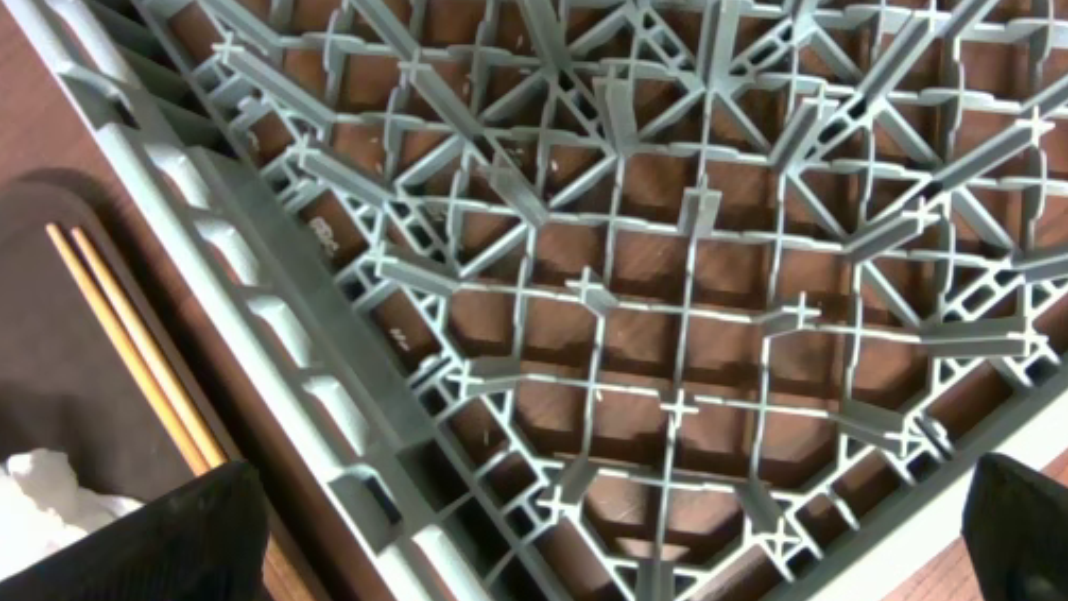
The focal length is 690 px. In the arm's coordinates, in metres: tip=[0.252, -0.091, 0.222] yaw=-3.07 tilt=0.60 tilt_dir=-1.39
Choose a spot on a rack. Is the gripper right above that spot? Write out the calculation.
Rack: pixel (665, 289)
Spot straight below the gripper: (655, 422)
Offset right in the image ≈ 0.004 m
Offset up in the image ≈ 0.061 m
Image right, in the arm's axes = (cos(yaw), sin(yaw)) = (cos(-3.07), sin(-3.07)) = (-0.997, -0.072)
Image up, in the arm's axes = (-sin(yaw), cos(yaw)) = (0.072, -0.997)
Move = offset right * image right + offset up * image up = 0.004 * (-0.997, -0.072) + 0.061 * (0.072, -0.997) = (0.000, -0.061) m
New position = tip + move = (0.252, -0.091) + (0.000, -0.061) = (0.252, -0.152) m
Length of the move = sqrt(0.000^2 + (-0.061)^2) = 0.061 m
Lined up (within 0.02 m)? 0.061 >= 0.02, so no
